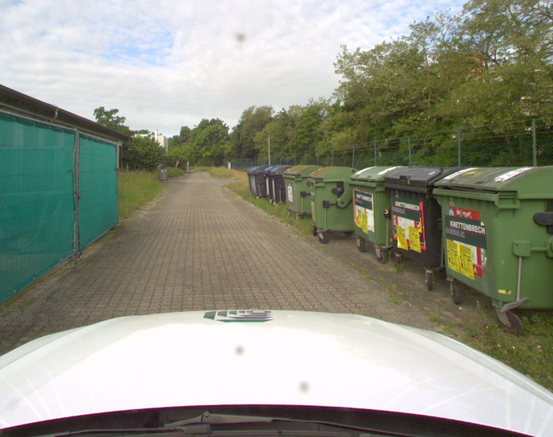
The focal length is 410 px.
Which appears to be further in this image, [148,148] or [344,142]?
[344,142]

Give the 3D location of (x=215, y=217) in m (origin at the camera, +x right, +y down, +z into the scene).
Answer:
(-1.76, -0.05, 11.58)

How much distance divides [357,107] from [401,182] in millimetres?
42601

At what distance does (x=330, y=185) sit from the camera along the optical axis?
7.95m

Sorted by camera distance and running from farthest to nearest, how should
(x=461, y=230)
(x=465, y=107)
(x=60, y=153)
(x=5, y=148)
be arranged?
1. (x=465, y=107)
2. (x=60, y=153)
3. (x=461, y=230)
4. (x=5, y=148)

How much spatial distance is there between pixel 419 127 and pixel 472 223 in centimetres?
3896

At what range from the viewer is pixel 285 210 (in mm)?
12646

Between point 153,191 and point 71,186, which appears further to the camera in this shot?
point 153,191

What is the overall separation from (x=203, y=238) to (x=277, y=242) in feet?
4.77

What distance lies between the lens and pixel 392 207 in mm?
6017

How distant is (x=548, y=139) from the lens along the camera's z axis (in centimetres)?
2541

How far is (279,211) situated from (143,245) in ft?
17.1

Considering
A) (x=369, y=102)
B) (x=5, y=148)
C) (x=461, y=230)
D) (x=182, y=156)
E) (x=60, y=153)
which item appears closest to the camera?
(x=5, y=148)

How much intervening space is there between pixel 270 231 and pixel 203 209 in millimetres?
5023

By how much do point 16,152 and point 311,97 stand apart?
70196 mm

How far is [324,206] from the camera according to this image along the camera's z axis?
7993 millimetres

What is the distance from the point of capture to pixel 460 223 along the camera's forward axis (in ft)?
14.5

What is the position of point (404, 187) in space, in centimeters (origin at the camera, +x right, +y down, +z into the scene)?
(166, -43, 569)

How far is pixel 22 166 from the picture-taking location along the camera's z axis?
13.5 ft

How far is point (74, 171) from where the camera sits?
584 cm

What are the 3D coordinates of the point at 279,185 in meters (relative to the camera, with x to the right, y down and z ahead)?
(0.04, -1.08, 13.60)

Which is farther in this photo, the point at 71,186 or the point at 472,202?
the point at 71,186

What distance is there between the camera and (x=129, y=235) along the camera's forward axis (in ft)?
27.9
